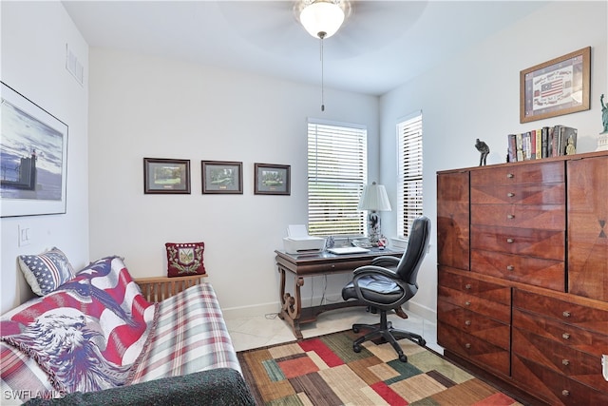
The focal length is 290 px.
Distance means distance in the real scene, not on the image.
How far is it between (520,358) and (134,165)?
3541 millimetres

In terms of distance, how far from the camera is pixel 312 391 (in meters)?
2.02

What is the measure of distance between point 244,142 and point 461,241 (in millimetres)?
2397

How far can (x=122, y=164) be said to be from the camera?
287cm

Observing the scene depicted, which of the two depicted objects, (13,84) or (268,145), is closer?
(13,84)

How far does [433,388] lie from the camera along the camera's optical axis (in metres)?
2.04

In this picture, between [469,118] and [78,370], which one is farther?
[469,118]

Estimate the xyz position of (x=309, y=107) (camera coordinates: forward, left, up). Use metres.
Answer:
(3.64, -0.07, 1.19)

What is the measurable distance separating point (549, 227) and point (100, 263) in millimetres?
3066

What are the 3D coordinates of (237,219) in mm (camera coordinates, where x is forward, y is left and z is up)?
(3295, 745, -182)

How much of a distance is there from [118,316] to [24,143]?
3.61 ft

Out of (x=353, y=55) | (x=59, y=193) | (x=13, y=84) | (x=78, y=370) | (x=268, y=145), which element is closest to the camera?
(x=78, y=370)

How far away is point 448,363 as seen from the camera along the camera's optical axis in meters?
2.35

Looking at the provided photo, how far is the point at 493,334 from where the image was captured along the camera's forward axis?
2.07 m

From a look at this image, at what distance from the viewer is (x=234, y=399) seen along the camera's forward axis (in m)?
0.99

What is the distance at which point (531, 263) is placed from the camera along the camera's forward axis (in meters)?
1.88

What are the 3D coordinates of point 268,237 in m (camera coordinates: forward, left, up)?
(3.43, 0.42, -0.40)

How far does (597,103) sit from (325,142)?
2476 mm

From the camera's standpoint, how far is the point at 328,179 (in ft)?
12.4

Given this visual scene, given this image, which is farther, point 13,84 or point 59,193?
point 59,193

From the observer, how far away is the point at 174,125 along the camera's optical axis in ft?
9.98

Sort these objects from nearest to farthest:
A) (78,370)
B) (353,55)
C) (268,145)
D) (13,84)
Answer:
(78,370), (13,84), (353,55), (268,145)

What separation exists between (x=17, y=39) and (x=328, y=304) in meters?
3.44
